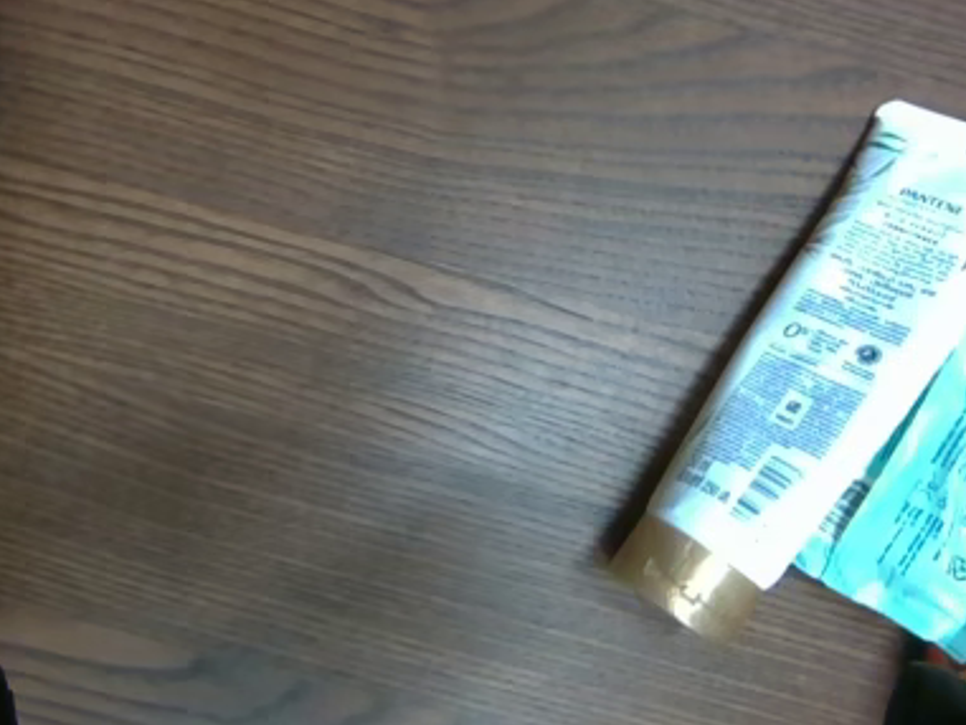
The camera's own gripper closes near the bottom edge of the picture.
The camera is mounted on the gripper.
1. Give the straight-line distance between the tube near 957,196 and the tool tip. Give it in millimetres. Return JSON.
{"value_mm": 289}
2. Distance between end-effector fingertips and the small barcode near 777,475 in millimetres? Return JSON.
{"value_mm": 211}
